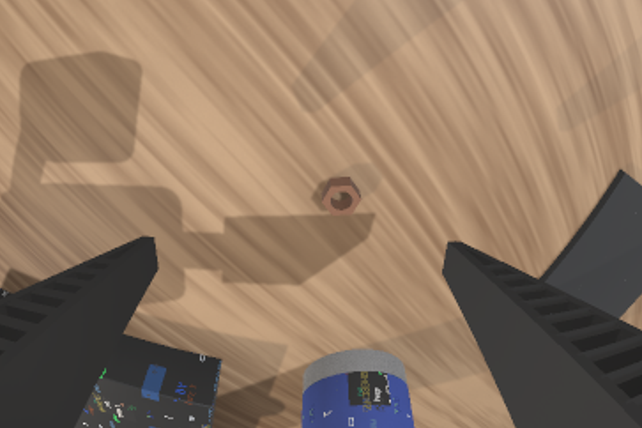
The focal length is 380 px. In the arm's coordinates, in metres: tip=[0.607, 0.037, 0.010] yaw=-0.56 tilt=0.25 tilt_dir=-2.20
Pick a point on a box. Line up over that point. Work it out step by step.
Box: pixel (152, 404)
Spot straight below the gripper: (303, 192)
Gap right in the picture: about -0.083 m
Gap up in the picture: about -0.126 m
Picture right, in the arm's axes = (cos(yaw), sin(yaw)) = (cos(-0.56), sin(-0.56)) = (0.847, -0.531)
Picture up, in the arm's axes = (-sin(yaw), cos(yaw)) = (0.531, 0.847)
Move = gap right * picture right + gap up * picture up = -0.083 * (0.847, -0.531) + (-0.126) * (0.531, 0.847) = (-0.137, -0.063) m
Target = tip + move = (0.607, 0.037) + (-0.137, -0.063) = (0.470, -0.026) m
Length of the move = sqrt((-0.137)^2 + (-0.063)^2) = 0.151 m
Lined up before the move (within 0.02 m)? 0.151 >= 0.02, so no
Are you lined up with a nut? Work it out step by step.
Nut: pixel (340, 204)
Spot straight below the gripper: (303, 192)
Gap right in the picture: about 0.015 m
Gap up in the picture: about -0.003 m
Picture right, in the arm's axes = (cos(yaw), sin(yaw)) = (cos(-0.56), sin(-0.56)) = (0.847, -0.531)
Picture up, in the arm's axes = (-sin(yaw), cos(yaw)) = (0.531, 0.847)
Move = gap right * picture right + gap up * picture up = 0.015 * (0.847, -0.531) + (-0.003) * (0.531, 0.847) = (0.011, -0.011) m
Target = tip + move = (0.607, 0.037) + (0.011, -0.011) = (0.618, 0.026) m
Length of the move = sqrt(0.011^2 + (-0.011)^2) = 0.016 m
Lined up (within 0.02 m)? 0.016 < 0.02, so yes
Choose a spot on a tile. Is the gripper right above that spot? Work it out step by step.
Tile: pixel (618, 248)
Spot straight below the gripper: (303, 192)
Gap right in the picture: about 0.174 m
Gap up in the picture: about -0.031 m
Picture right, in the arm's axes = (cos(yaw), sin(yaw)) = (cos(-0.56), sin(-0.56)) = (0.847, -0.531)
Picture up, in the arm's axes = (-sin(yaw), cos(yaw)) = (0.531, 0.847)
Move = gap right * picture right + gap up * picture up = 0.174 * (0.847, -0.531) + (-0.031) * (0.531, 0.847) = (0.131, -0.119) m
Target = tip + move = (0.607, 0.037) + (0.131, -0.119) = (0.738, -0.082) m
Length of the move = sqrt(0.131^2 + (-0.119)^2) = 0.177 m
Lined up (within 0.02 m)? 0.177 >= 0.02, so no
